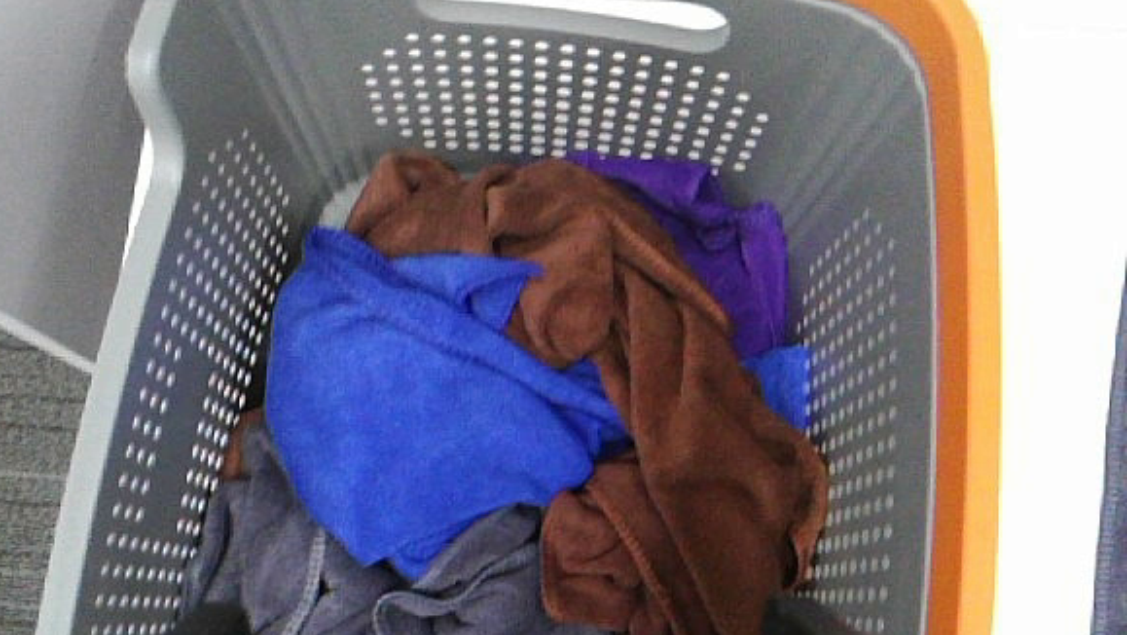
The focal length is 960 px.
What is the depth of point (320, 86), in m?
0.405
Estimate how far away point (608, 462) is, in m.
0.407
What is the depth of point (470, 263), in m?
0.390
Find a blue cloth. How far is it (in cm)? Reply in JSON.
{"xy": [415, 421], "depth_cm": 39.7}
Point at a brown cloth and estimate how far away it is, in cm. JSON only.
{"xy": [670, 552], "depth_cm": 37.9}
